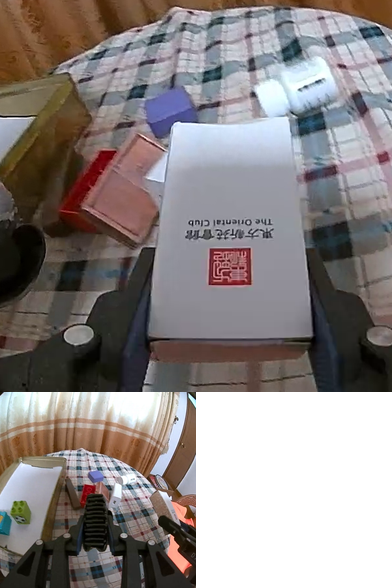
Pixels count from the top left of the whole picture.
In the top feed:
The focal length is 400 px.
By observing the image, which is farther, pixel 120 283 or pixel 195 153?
pixel 120 283

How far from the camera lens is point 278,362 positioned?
166 mm

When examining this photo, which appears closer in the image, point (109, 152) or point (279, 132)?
point (279, 132)

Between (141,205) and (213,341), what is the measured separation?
0.167m

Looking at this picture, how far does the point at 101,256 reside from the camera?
10.06 inches

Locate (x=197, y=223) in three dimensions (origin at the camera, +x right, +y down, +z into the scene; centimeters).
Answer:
(0.0, 0.8, 10.8)

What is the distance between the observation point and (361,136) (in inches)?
9.51

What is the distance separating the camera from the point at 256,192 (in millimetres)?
112

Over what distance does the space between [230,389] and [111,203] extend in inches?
5.15

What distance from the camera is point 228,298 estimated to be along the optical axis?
0.095 m

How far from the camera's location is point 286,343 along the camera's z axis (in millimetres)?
89

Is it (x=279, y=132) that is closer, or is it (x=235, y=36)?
(x=279, y=132)

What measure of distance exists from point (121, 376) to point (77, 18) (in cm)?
72.9

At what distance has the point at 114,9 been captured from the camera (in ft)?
2.158

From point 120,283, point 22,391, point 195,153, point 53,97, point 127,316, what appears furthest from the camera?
point 53,97

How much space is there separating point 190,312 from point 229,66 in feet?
1.031

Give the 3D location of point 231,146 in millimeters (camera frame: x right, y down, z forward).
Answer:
(11, -15, 124)

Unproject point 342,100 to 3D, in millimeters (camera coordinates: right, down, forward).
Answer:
(107, -69, 274)

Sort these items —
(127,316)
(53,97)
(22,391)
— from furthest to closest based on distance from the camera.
(53,97), (127,316), (22,391)

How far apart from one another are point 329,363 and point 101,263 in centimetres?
19.5

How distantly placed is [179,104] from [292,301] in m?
0.248

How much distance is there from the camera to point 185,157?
0.403 feet

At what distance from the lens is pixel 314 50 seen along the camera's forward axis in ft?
1.059
